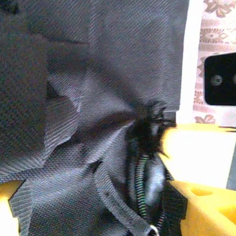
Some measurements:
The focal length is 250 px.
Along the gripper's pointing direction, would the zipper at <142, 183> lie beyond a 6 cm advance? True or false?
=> false
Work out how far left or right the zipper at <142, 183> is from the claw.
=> Something like 1.8 cm right.
